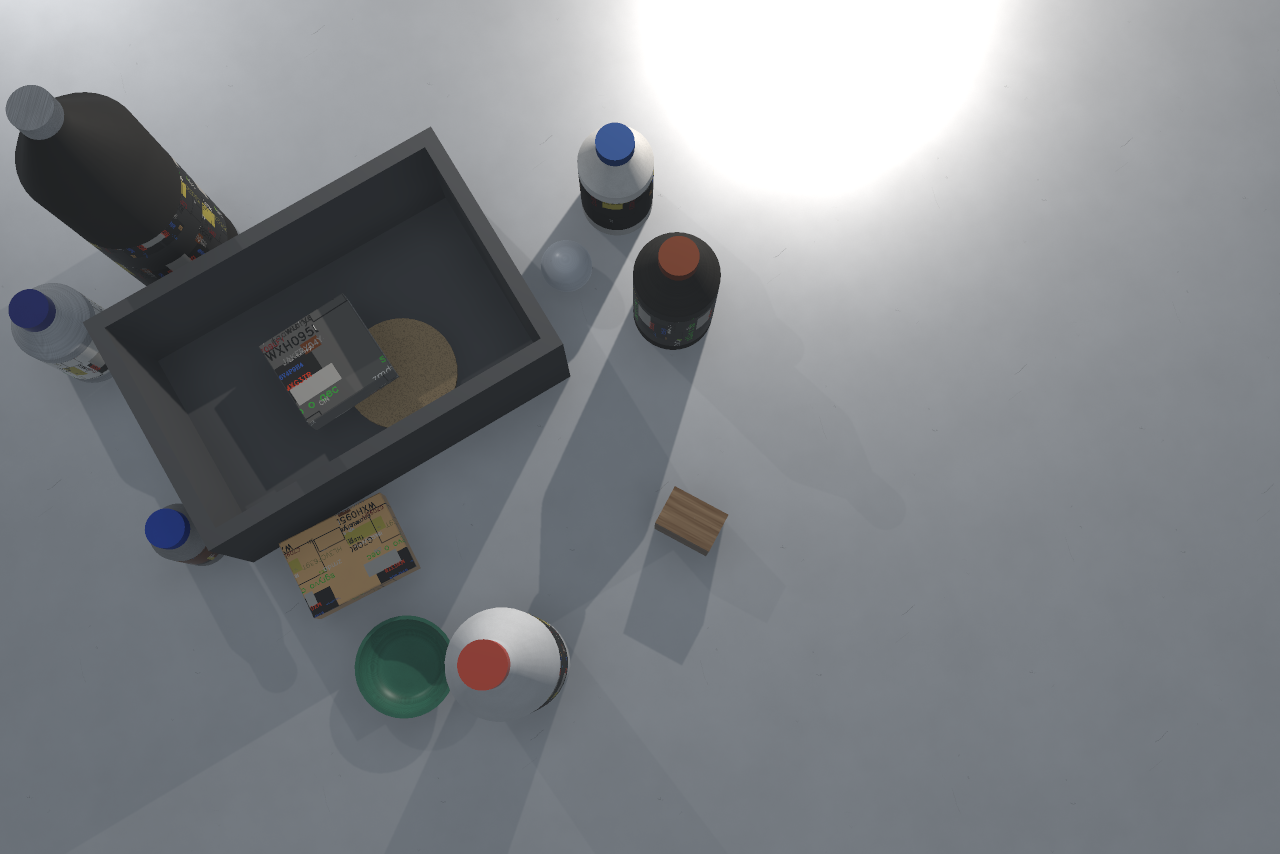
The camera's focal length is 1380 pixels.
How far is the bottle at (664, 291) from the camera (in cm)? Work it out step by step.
Actual size ≈ 6.4 cm
Edge pixels: (633, 291), (718, 291)
Size in the image = 718 - 633 = 85 px
Distance = focal length * actual size / size in the image = 1380 * 6.4 / 85 = 103.9 cm
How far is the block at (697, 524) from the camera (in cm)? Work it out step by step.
Actual size ≈ 4.7 cm
Edge pixels: (664, 507), (717, 535)
Size in the image = sqrt((717 - 664)^2 + (535 - 507)^2) = 60 px
Distance = focal length * actual size / size in the image = 1380 * 4.7 / 60 = 108.1 cm
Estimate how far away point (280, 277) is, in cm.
113.0
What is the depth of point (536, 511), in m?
1.129
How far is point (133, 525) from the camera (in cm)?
112.6
